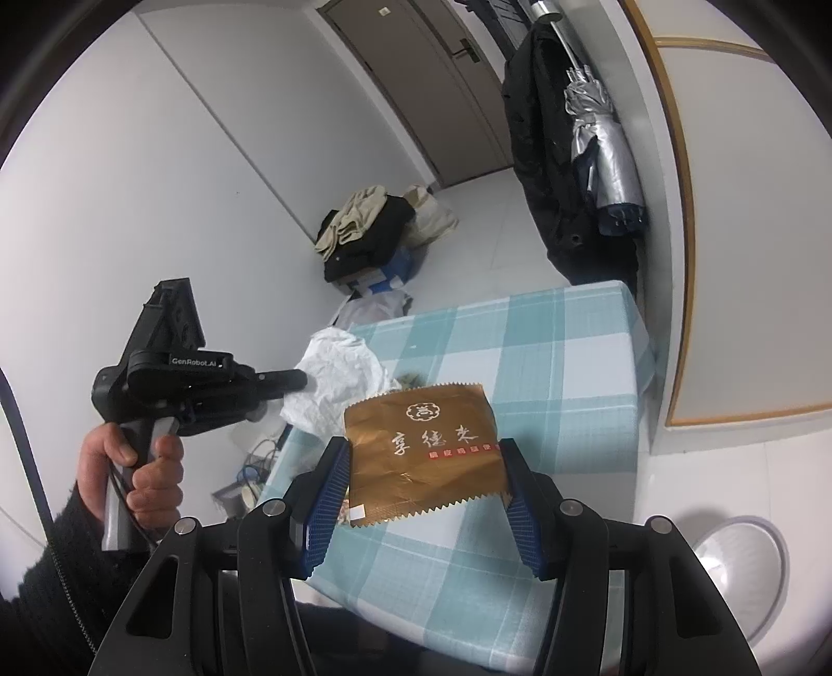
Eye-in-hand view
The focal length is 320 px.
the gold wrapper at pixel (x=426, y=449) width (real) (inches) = 2.1
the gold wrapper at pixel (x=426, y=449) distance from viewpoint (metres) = 0.102
